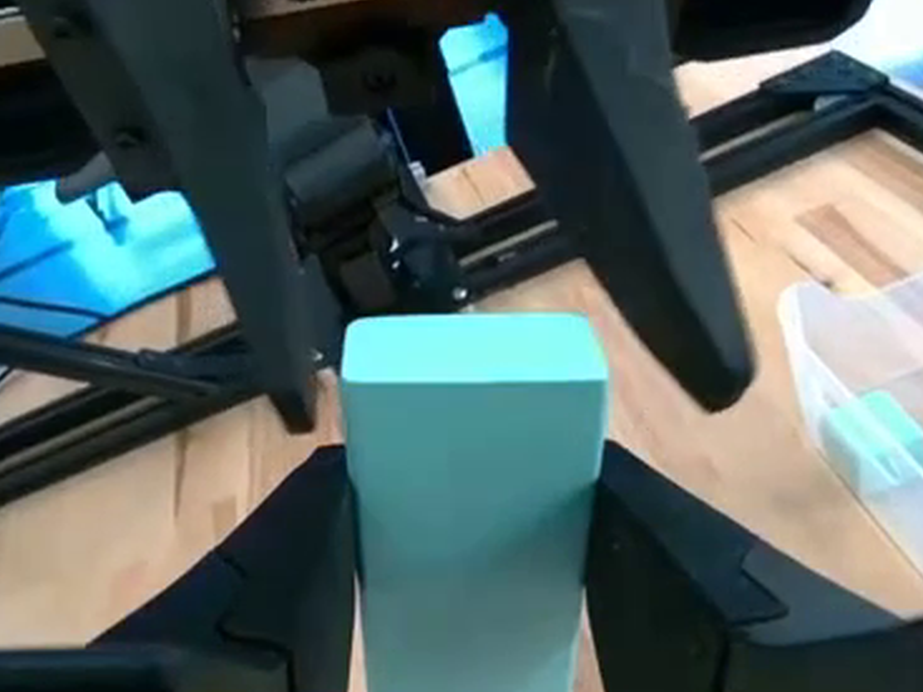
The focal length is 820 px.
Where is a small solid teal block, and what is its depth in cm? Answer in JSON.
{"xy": [873, 434], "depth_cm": 31.5}
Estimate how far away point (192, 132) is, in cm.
10.5
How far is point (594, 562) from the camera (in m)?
0.093
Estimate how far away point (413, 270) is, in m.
0.557
